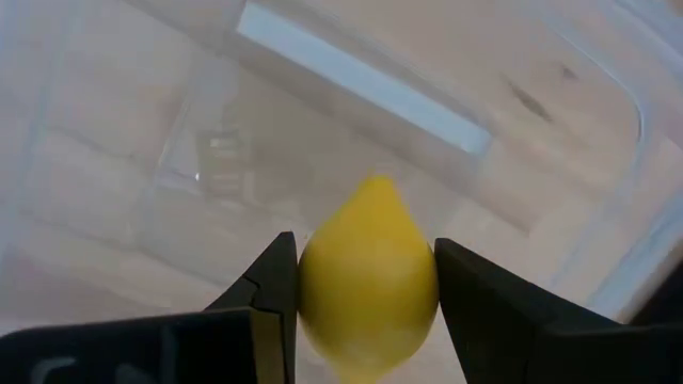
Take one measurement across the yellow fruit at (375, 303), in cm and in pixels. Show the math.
Physical size ≈ 4.6 cm
Edge pixels: (327, 221), (407, 357)
Apparent size = √((407 - 327)² + (357 - 221)²) = 158 px
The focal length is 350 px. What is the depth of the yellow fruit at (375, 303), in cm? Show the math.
Distance = focal length · physical size / apparent size = 350 · 4.6 / 158 = 10.2 cm
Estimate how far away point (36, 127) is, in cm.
13.1
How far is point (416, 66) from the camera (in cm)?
14.2
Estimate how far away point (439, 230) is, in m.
0.16
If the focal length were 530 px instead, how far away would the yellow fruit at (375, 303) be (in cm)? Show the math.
Distance = focal length · physical size / apparent size = 530 · 4.6 / 158 = 15.4 cm
